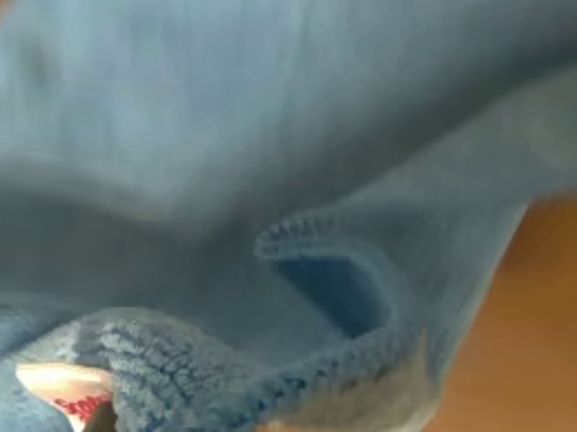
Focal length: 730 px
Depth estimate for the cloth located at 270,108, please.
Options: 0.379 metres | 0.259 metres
0.259 metres

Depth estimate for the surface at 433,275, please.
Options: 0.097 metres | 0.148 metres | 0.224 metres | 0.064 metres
0.224 metres

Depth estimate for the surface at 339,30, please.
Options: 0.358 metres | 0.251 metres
0.251 metres

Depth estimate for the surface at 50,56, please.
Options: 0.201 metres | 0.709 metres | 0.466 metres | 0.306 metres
0.306 metres

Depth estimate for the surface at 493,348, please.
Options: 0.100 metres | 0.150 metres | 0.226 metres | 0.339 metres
0.226 metres

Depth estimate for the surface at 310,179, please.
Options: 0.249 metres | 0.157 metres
0.249 metres

